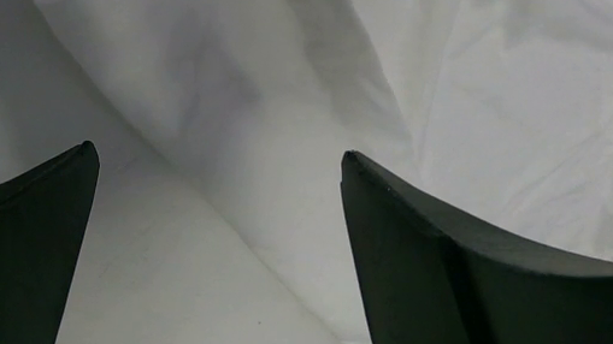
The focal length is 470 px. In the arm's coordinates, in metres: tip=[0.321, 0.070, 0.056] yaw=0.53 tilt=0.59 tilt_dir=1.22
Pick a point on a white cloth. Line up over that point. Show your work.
White cloth: pixel (299, 4)
Where the gripper would land: (170, 97)
Error right in the image: about 0.055 m
Error up in the image: about 0.030 m
Image right, in the arm's axes = (cos(yaw), sin(yaw)) = (cos(0.53), sin(0.53)) = (0.863, 0.506)
Image up, in the arm's axes = (-sin(yaw), cos(yaw)) = (-0.506, 0.863)
Move = error right * image right + error up * image up = 0.055 * (0.863, 0.506) + 0.030 * (-0.506, 0.863) = (0.032, 0.054) m
New position = tip + move = (0.321, 0.070) + (0.032, 0.054) = (0.353, 0.124) m
Length of the move = sqrt(0.032^2 + 0.054^2) = 0.063 m
Lined up already (within 0.02 m)? 0.063 >= 0.02, so no
